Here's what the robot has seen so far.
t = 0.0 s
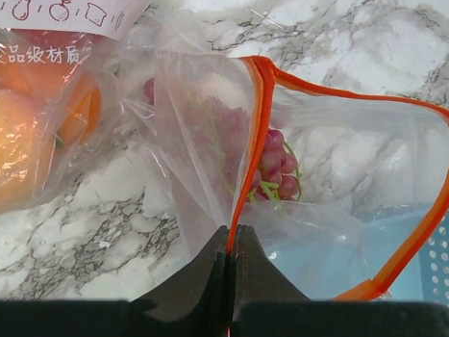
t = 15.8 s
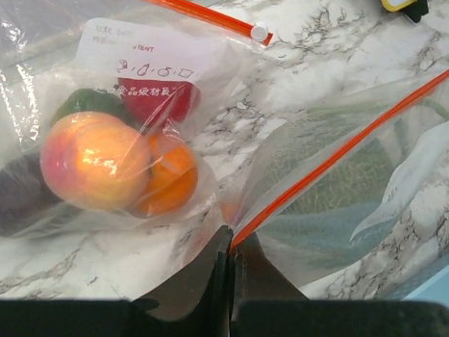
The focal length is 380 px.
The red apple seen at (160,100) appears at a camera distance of 29.8 cm.
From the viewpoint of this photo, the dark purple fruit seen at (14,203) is 29.3 cm away.
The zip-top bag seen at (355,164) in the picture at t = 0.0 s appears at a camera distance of 40.3 cm.
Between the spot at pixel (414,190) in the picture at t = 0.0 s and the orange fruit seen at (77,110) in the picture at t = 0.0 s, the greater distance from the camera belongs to the spot at pixel (414,190) in the picture at t = 0.0 s.
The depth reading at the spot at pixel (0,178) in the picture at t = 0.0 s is 20.8 cm.
